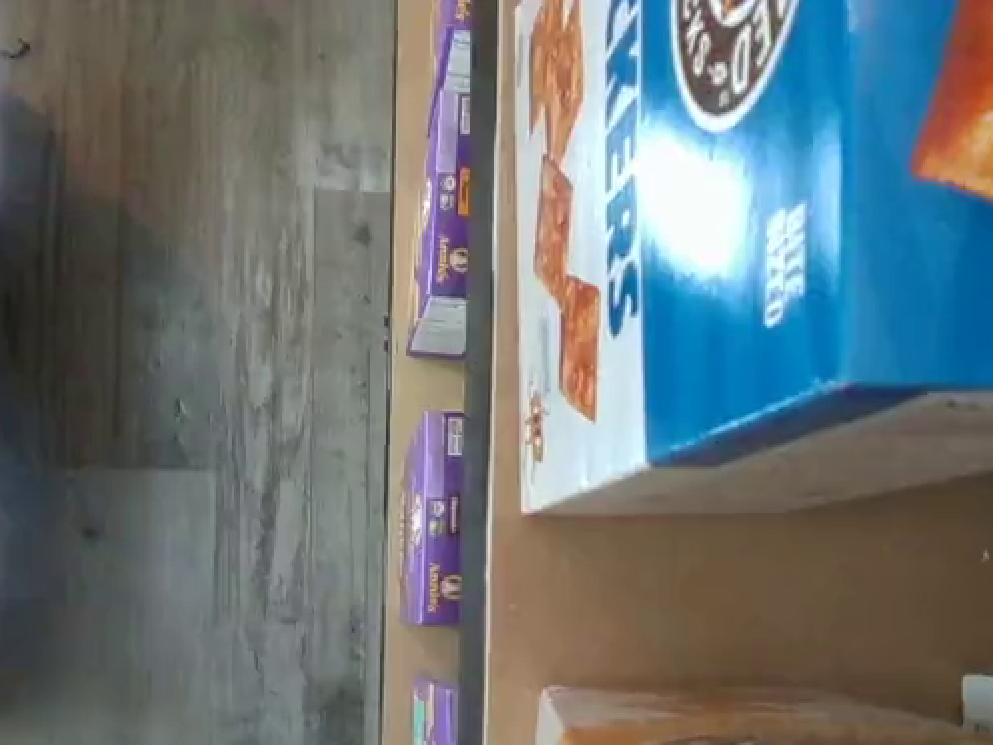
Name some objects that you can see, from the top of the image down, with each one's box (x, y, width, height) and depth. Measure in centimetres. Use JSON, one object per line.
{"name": "purple box", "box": [408, 86, 64, 272], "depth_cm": 88.2}
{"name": "purple box", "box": [398, 411, 66, 214], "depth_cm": 76.6}

